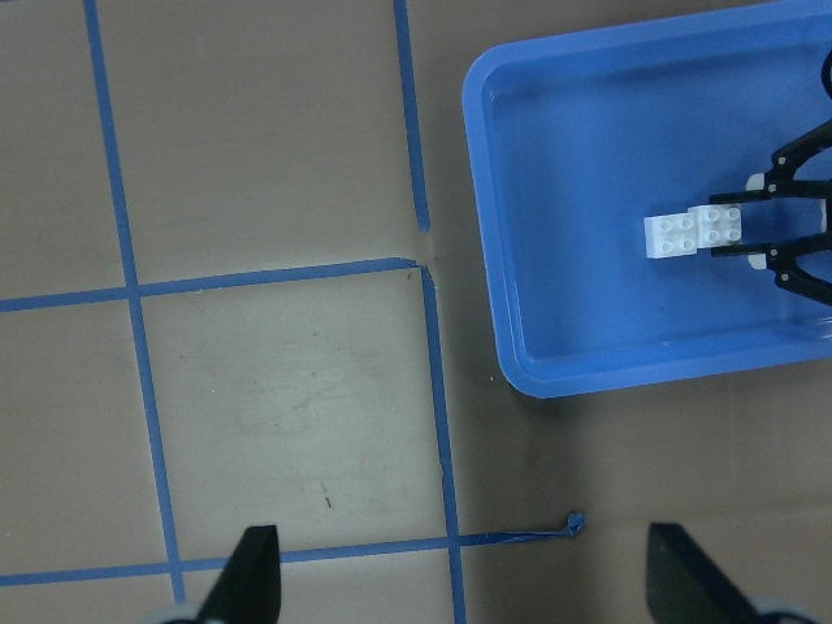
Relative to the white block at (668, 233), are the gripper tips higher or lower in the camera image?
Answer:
lower
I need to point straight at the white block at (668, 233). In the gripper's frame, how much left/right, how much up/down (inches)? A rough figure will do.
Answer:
7 inches to the right; 3 inches up
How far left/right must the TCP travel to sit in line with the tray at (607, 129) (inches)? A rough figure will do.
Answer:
5 inches to the right
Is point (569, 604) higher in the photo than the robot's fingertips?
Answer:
no
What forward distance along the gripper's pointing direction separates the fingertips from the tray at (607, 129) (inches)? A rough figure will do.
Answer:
roughly 13 inches
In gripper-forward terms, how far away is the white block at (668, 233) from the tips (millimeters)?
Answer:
roughly 313 millimeters
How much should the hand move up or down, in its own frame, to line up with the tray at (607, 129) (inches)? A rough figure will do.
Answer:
7 inches up
